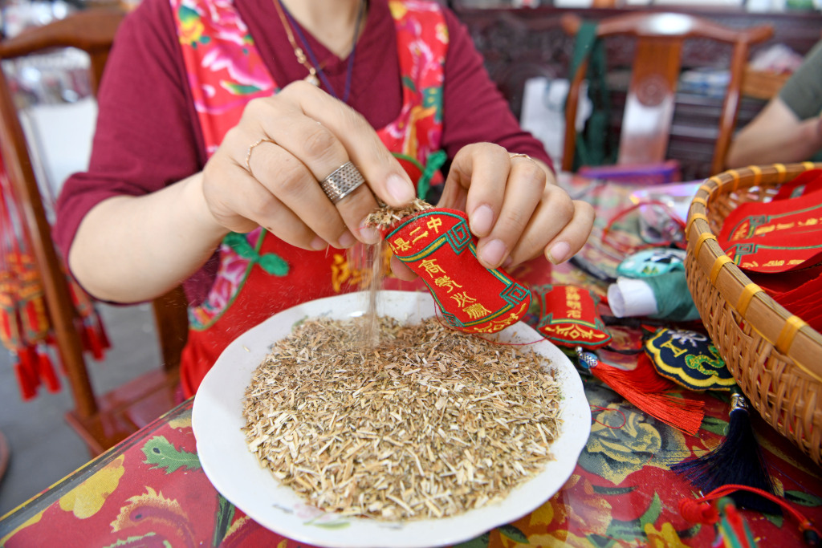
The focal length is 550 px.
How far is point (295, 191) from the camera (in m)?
0.304
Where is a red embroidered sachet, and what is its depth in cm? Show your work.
Pixel: (457, 272)
Opposite edges: (404, 217), (509, 324)
Size in the image = √((509 − 404)² + (324 − 217)²) = 150 px
Real size ≈ 9.2 cm
Depth = focal length × real size / size in the image = 550 × 9.2 / 150 = 33.7 cm
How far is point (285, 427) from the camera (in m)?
0.304
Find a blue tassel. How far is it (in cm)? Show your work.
Pixel: (733, 461)
Opposite edges: (731, 395), (743, 506)
Size in the image = √((743 − 731)² + (506 − 395)²) = 112 px
Real size ≈ 6.2 cm
Depth = focal length × real size / size in the image = 550 × 6.2 / 112 = 30.4 cm
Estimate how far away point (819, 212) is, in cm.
35.8
